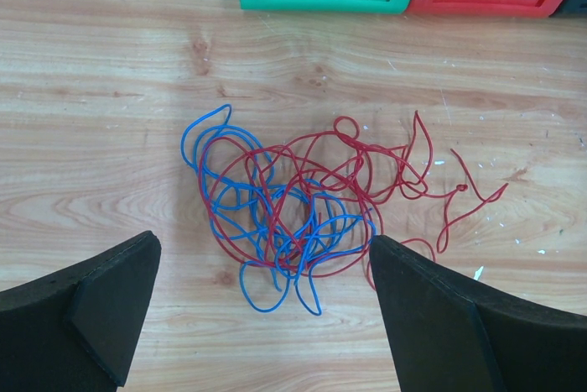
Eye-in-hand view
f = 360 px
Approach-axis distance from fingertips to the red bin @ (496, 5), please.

roughly 201 millimetres

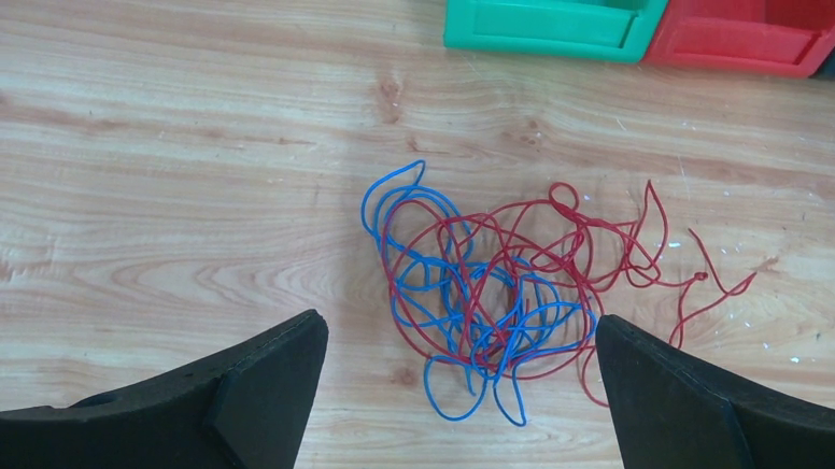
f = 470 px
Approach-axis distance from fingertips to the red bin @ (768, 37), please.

roughly 204 millimetres

